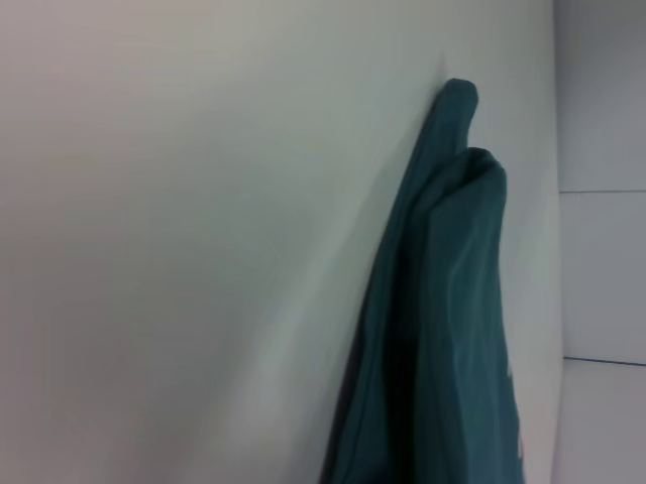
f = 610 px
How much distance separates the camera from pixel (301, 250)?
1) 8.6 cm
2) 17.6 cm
2
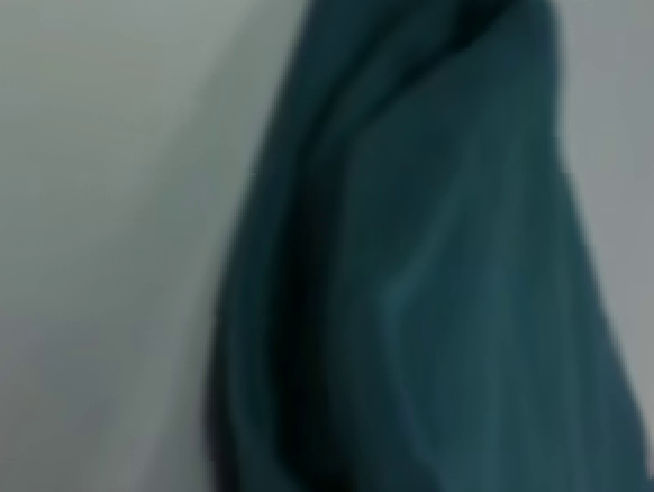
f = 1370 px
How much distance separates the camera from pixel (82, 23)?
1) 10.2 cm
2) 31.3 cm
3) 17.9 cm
3
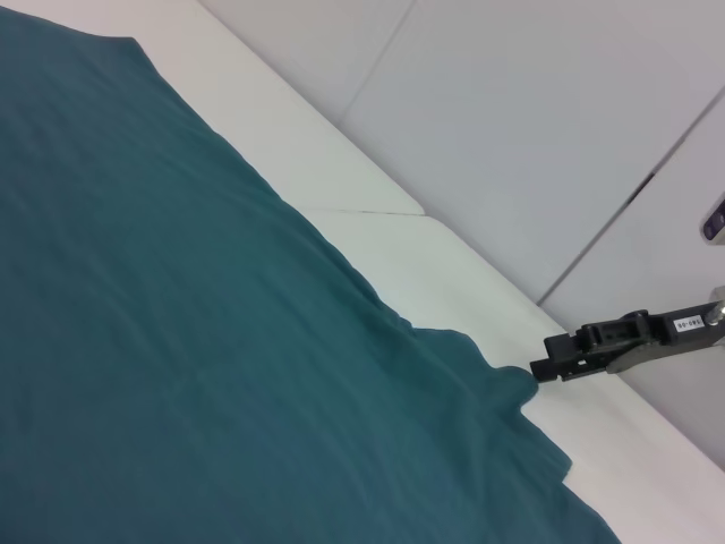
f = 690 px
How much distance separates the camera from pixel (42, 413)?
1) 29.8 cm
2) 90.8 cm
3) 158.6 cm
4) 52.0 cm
1
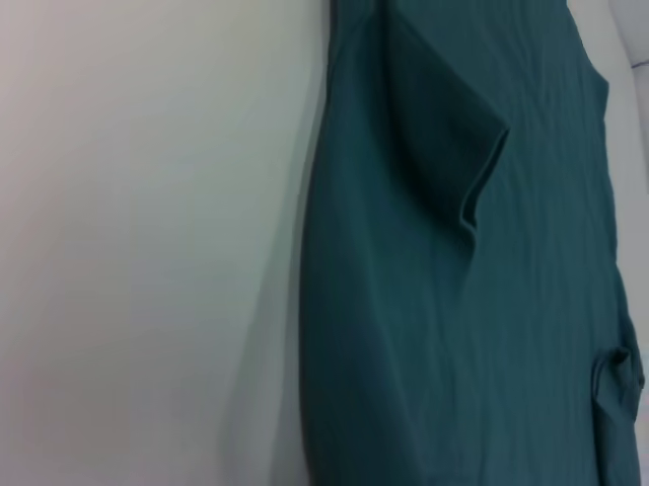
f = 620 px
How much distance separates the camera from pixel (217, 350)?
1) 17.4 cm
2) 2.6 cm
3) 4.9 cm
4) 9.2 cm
1
